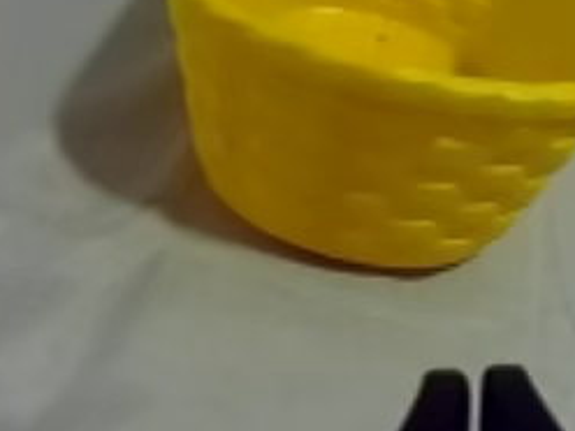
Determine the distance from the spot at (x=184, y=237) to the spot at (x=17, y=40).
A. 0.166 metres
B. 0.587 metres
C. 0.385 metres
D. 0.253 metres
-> A. 0.166 metres
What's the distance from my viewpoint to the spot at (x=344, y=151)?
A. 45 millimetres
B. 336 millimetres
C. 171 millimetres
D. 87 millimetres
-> B. 336 millimetres
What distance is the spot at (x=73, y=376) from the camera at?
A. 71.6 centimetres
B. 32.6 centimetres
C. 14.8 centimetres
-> B. 32.6 centimetres
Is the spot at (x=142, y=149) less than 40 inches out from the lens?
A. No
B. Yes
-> B. Yes
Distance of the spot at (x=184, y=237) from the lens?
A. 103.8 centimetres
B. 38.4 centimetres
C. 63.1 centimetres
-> B. 38.4 centimetres
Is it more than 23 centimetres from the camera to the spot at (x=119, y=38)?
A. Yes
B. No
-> A. Yes
